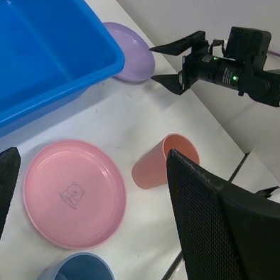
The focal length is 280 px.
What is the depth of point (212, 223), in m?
0.09
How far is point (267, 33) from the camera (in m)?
0.51
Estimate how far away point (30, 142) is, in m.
0.53
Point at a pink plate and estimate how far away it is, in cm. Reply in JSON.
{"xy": [75, 193], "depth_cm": 51.6}
